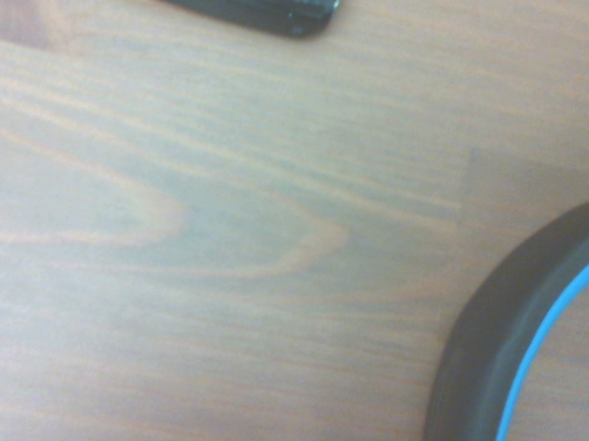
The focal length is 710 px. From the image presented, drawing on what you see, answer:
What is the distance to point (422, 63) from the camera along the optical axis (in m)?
0.17

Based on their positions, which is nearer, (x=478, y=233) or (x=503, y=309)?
(x=503, y=309)

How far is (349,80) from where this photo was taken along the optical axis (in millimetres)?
164

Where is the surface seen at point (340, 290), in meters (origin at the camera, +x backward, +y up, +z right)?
(-0.163, -0.016, 0.011)

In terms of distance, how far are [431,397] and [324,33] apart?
3.38 inches

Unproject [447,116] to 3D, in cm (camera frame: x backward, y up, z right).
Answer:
(-16.7, 2.4, 3.6)

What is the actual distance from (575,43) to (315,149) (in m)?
0.07

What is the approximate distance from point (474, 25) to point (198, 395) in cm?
10.7

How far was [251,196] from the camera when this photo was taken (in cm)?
16.1

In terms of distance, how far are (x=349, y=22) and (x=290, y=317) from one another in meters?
0.07

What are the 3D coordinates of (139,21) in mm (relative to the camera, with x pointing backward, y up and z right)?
(-158, 45, -35)

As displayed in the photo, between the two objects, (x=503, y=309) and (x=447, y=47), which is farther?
(x=447, y=47)

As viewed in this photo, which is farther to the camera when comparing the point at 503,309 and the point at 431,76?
the point at 431,76

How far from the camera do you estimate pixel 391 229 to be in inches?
6.48

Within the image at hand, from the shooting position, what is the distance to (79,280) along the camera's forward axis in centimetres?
15.5

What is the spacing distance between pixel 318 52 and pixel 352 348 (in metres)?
0.07

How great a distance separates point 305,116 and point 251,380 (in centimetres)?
6.1

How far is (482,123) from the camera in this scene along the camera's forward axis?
168 millimetres

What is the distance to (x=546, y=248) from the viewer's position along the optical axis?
14.4 cm

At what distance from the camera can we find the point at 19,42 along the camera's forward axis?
15.5 cm

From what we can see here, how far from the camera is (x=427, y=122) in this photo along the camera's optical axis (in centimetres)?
16.7
